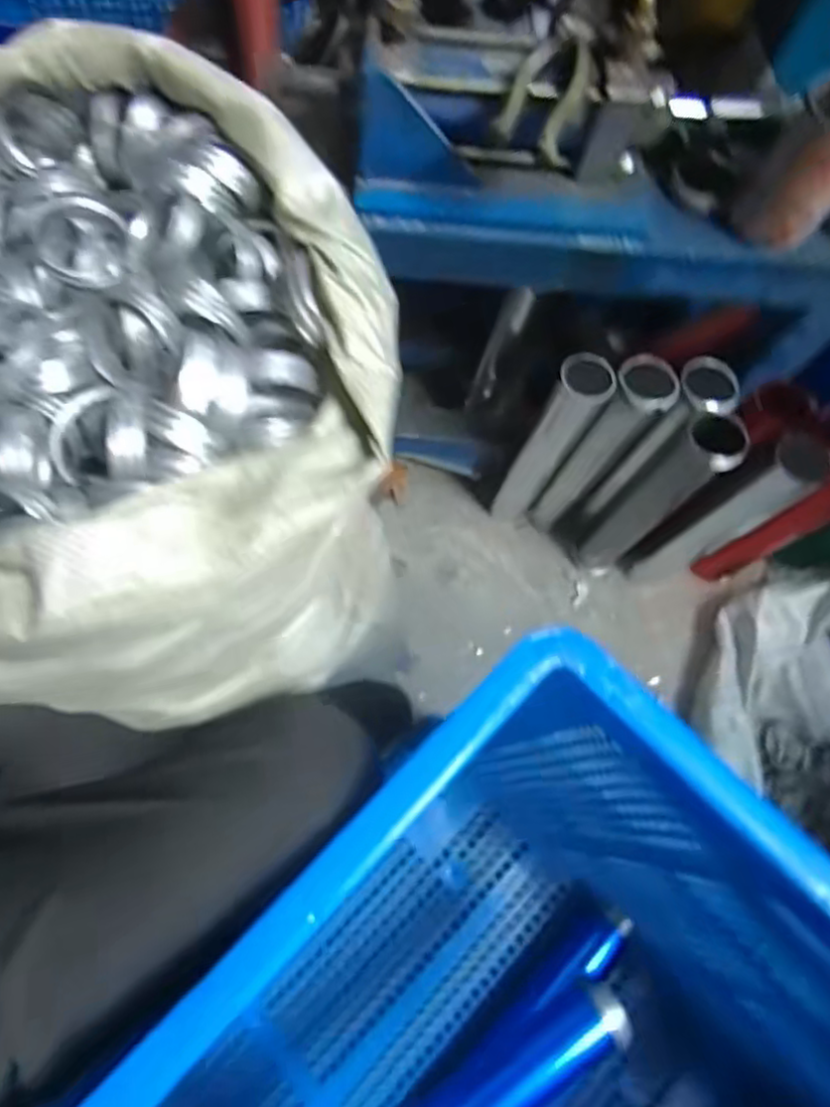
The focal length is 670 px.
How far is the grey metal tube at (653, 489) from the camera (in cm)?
79.9
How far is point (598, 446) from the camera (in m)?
0.793
